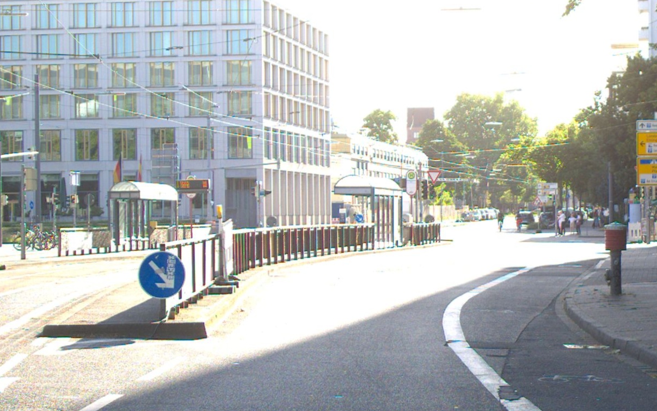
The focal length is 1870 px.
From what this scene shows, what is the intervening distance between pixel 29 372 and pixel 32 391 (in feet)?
6.10

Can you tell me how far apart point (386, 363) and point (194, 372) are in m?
2.44

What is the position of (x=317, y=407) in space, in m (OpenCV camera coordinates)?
(-0.09, 1.62, 15.08)

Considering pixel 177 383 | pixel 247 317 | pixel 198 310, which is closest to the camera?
pixel 177 383

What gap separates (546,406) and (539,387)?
5.89 ft

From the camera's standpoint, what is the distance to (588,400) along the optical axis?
16.1 m

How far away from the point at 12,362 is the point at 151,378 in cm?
233

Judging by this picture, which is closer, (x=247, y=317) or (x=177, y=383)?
(x=177, y=383)

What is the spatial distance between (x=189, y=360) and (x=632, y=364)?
485 centimetres

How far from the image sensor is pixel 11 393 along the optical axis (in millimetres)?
15560

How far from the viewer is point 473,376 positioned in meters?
18.4

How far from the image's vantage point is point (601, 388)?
17.1 metres

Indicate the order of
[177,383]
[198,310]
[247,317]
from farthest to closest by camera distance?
[247,317] → [198,310] → [177,383]

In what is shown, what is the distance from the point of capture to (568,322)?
27887 mm

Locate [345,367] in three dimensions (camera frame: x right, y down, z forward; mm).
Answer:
(179, 1652, 19163)

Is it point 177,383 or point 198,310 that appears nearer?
point 177,383

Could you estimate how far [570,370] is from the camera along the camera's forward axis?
759 inches

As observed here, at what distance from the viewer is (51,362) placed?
19.1m

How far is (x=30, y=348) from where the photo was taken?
20.9 m

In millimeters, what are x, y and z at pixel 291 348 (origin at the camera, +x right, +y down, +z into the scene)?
(-422, 1631, 21399)

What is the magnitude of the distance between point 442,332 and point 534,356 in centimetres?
395

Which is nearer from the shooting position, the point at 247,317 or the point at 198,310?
the point at 198,310

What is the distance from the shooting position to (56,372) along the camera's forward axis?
1787 cm
